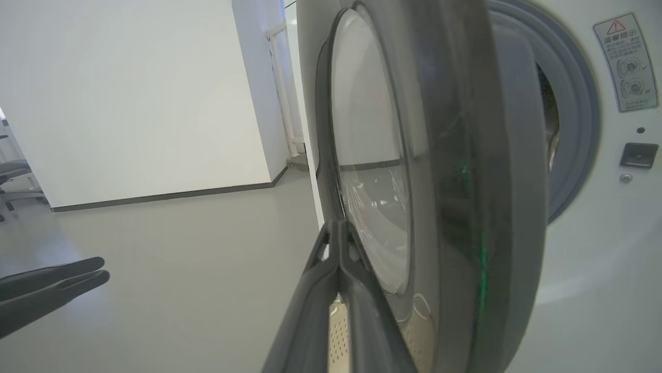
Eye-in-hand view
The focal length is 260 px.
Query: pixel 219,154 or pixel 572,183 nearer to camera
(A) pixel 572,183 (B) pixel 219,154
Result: A
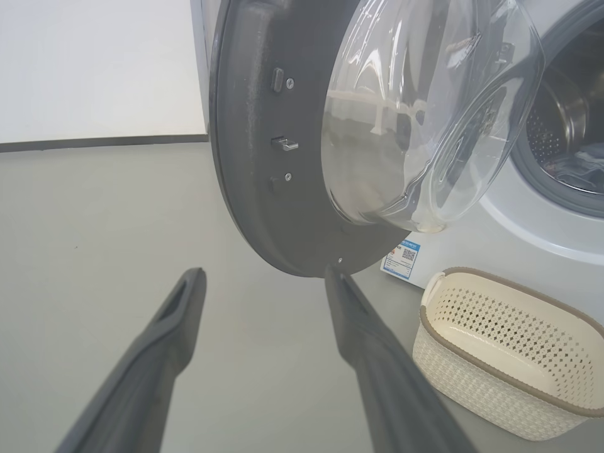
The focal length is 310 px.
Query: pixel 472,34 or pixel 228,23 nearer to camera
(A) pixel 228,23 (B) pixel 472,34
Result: A
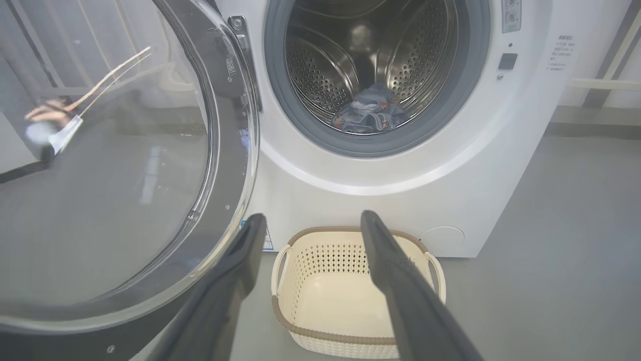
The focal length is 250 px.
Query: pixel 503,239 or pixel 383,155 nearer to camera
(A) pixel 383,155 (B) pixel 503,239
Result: A
